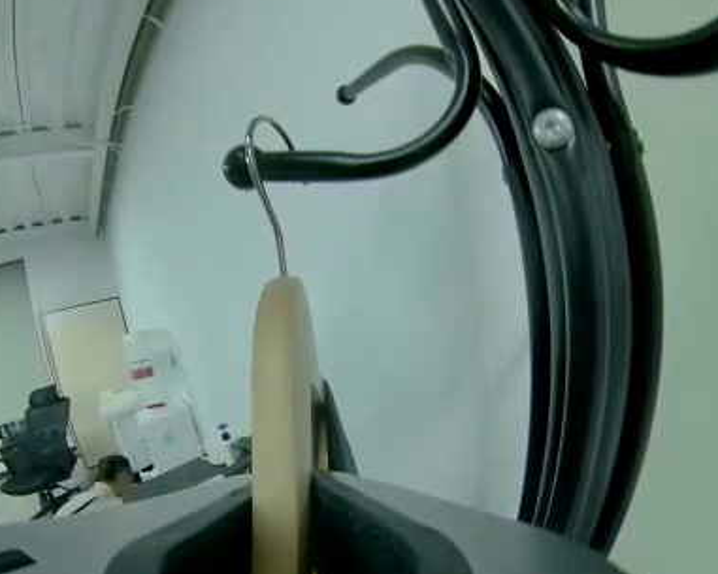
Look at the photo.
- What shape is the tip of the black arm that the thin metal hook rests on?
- It is round, like a ball.
- For this photo, is the spot at 110,132 or the spot at 319,209 closer to the camera?
- The spot at 319,209.
- Checking: how far is the spot at 200,198 from my camera right now? No need to be exact.
- Approx. 84 cm.
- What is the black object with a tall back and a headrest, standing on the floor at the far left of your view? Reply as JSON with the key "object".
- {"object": "office chair"}
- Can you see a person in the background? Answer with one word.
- Yes
- Determine whether the spot at 217,411 or the rack peg at pixel 402,153 is closer to the camera.
- The rack peg at pixel 402,153.
